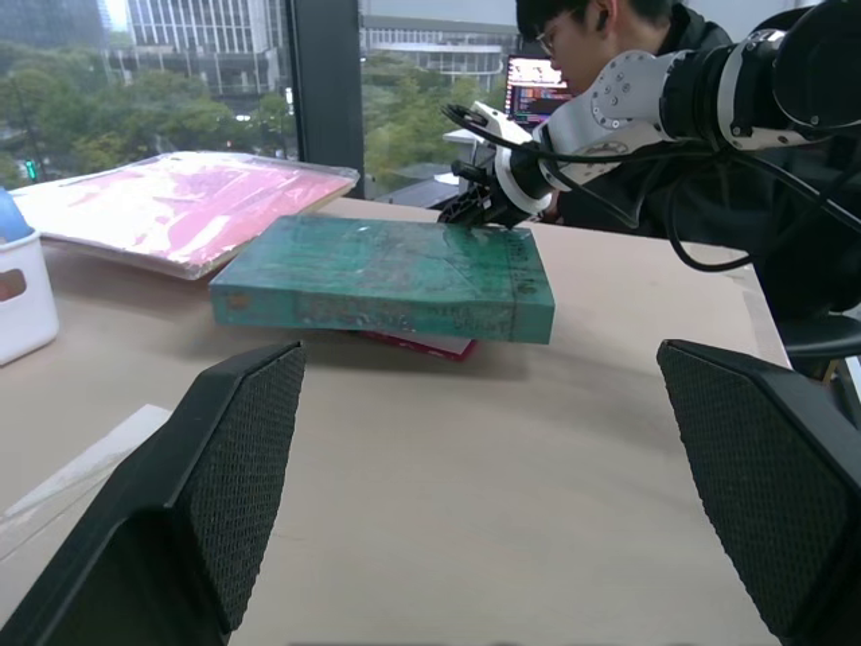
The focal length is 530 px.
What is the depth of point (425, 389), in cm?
36.6
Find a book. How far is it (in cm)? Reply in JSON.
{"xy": [389, 275], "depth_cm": 39.7}
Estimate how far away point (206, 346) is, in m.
0.41
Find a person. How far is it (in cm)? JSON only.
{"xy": [604, 34], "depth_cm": 74.1}
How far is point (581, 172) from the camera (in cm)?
40.7
